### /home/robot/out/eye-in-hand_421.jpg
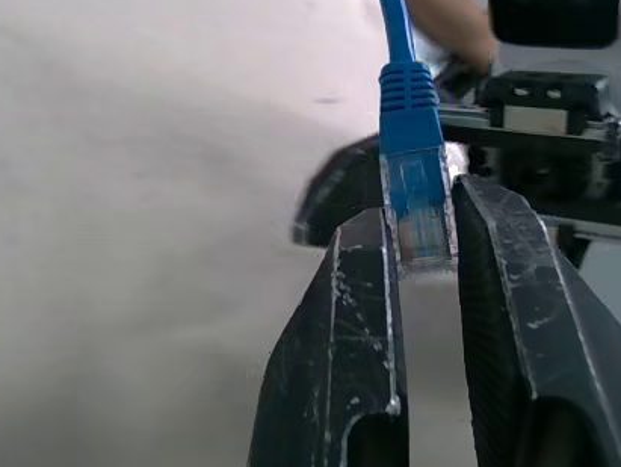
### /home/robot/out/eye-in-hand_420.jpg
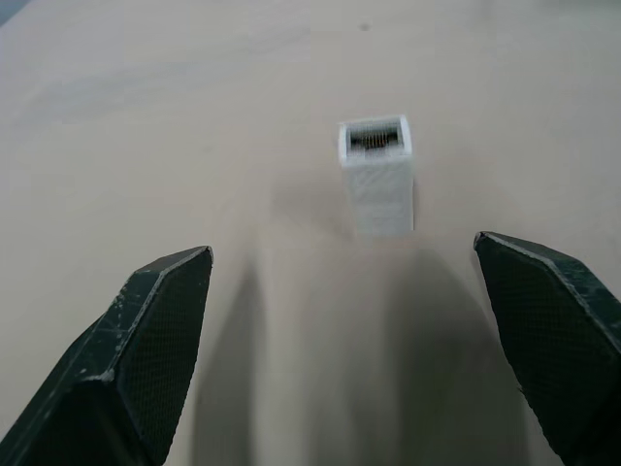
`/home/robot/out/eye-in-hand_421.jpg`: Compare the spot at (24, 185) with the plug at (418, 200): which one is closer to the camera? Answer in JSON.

{"result": "plug at (418, 200)"}

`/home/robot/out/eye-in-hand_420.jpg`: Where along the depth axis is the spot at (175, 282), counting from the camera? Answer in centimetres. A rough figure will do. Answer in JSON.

{"result_cm": 8}

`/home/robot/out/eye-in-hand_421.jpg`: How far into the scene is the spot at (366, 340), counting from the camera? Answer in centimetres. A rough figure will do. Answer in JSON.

{"result_cm": 6}

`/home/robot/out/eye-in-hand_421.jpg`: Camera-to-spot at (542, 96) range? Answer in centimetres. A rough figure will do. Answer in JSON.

{"result_cm": 17}

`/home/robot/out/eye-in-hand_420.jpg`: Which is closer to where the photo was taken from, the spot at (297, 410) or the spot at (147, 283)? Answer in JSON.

{"result": "spot at (147, 283)"}

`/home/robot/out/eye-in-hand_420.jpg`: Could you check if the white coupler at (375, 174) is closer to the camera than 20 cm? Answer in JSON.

{"result": true}

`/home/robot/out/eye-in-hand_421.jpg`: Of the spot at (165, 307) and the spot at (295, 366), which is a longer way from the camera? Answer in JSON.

{"result": "spot at (165, 307)"}

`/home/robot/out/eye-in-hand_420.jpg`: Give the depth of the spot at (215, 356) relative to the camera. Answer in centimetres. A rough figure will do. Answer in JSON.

{"result_cm": 11}

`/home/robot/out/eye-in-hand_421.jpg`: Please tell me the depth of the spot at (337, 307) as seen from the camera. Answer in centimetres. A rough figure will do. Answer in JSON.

{"result_cm": 7}

